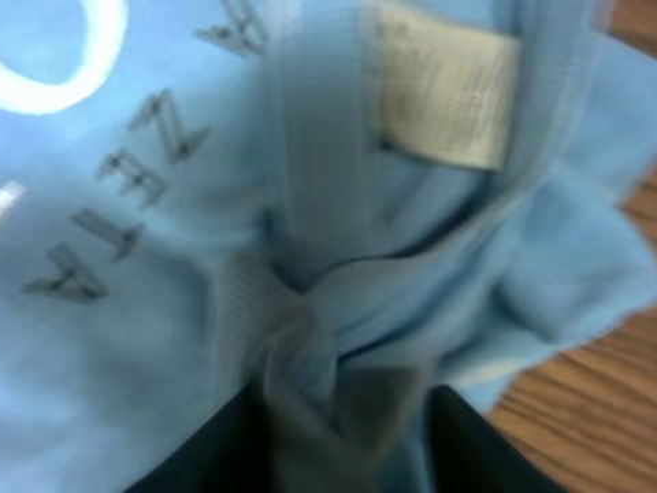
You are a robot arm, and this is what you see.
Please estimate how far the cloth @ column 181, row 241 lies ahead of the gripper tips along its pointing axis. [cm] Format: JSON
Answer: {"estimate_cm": 5.0}
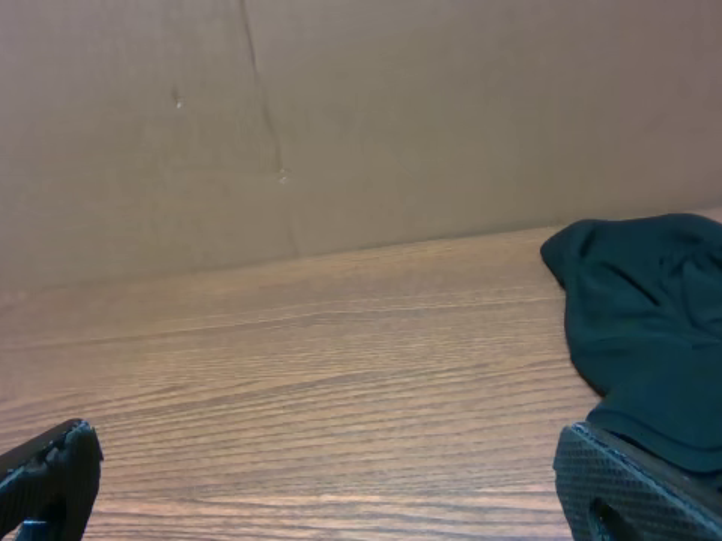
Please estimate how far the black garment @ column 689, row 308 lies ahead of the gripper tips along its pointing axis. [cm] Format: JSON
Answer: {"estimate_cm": 26.5}
